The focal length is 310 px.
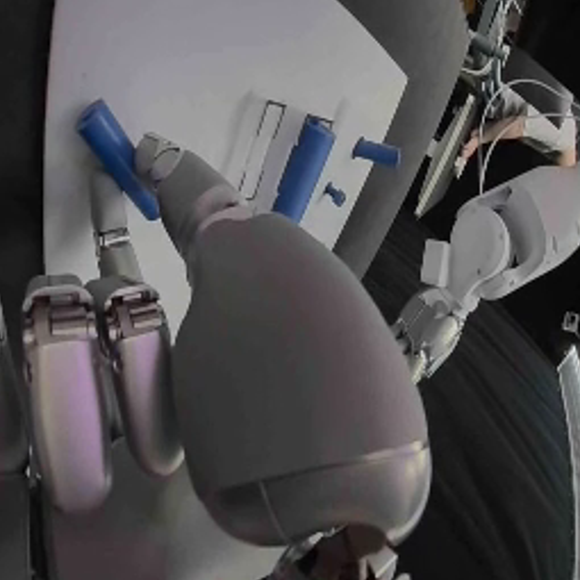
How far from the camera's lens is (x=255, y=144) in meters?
0.18

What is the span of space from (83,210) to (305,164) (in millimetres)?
138

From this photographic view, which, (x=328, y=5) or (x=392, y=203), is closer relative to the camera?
(x=328, y=5)

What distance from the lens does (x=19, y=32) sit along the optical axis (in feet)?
0.19

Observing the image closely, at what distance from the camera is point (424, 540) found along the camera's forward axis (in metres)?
0.88

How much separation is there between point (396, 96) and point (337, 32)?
0.601 feet

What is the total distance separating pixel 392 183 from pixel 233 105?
0.48 meters

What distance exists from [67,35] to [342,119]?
9.06 inches

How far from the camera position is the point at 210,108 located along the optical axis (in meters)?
0.14

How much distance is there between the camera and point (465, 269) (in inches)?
14.85

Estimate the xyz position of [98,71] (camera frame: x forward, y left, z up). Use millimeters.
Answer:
(86, 69, 66)

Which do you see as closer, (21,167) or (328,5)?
(21,167)

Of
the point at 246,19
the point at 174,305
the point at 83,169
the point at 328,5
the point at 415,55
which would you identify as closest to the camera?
the point at 83,169

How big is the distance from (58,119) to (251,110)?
110 mm

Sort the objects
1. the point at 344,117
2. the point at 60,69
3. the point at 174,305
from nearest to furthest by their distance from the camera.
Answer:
the point at 60,69, the point at 174,305, the point at 344,117

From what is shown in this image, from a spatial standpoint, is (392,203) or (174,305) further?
(392,203)

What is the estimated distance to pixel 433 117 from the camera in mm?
592

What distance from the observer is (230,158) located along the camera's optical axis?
175 mm

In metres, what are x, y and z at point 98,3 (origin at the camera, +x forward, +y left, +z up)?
(0.072, 0.062, 0.081)

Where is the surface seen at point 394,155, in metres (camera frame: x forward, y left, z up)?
(0.279, -0.104, 0.098)

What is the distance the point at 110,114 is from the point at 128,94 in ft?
0.04

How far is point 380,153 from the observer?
11.18 inches

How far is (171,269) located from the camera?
0.19m
